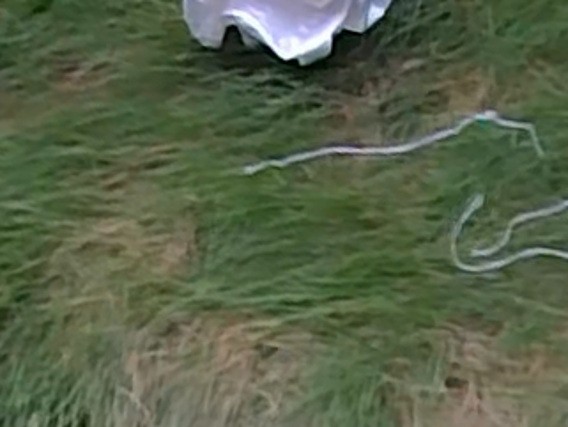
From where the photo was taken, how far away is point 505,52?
3.214ft

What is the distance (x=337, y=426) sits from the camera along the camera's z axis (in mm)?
695

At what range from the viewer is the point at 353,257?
809 mm

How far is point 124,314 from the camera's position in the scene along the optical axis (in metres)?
0.741

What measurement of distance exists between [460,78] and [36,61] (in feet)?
1.175

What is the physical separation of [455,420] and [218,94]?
0.384 m

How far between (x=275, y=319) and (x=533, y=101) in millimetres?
311

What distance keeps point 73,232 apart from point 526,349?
0.324 meters

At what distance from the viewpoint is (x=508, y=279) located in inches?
32.40

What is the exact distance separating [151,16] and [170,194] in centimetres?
19.2

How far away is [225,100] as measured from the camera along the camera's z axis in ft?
3.144

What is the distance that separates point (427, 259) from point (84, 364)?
25.3 cm

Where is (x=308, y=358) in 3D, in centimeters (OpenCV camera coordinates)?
(1.6, 9.1, 73.3)

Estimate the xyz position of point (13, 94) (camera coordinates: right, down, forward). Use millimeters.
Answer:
(-224, -99, 986)

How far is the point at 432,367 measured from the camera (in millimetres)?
722

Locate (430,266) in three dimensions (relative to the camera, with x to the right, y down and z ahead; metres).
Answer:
(0.104, 0.037, 0.814)

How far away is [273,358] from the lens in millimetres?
732

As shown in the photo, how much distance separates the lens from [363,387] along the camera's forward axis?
694mm
